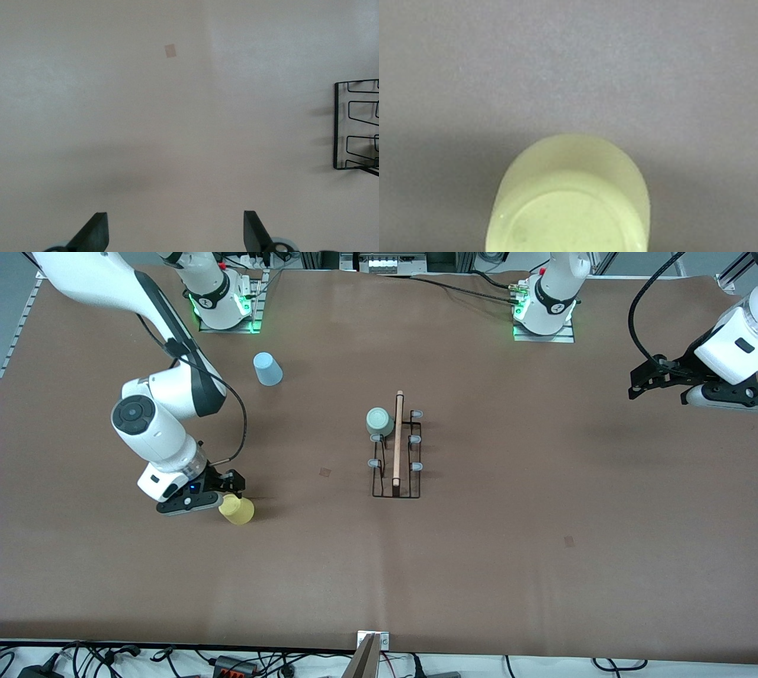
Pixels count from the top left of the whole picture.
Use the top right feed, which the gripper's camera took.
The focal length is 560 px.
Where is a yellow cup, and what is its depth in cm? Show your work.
Pixel: (569, 246)
Edges: (489, 221), (647, 244)
Size in pixels = sqrt((647 - 489)^2 + (244 - 221)^2) = 160 px
True size ≈ 5.6 cm
Distance from the camera = focal length * true size / size in pixels = 560 * 5.6 / 160 = 19.6 cm
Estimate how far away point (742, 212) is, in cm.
27.4
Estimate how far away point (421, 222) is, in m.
0.275
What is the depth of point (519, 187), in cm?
19.9
